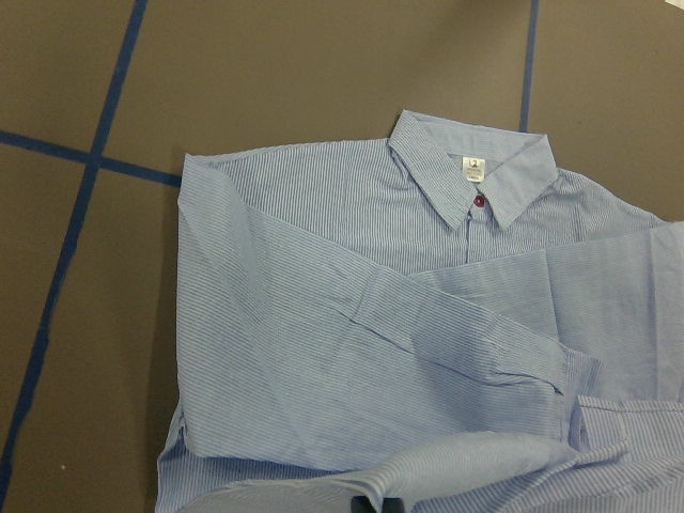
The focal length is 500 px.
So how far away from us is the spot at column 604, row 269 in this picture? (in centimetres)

54.1 centimetres.

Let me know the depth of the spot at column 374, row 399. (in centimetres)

43.8 centimetres.

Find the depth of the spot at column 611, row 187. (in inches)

22.2 inches.

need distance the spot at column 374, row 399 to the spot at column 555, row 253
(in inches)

9.8 inches.

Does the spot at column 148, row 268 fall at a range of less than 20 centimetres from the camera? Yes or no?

No.

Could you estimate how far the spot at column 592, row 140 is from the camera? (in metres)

0.567 metres.

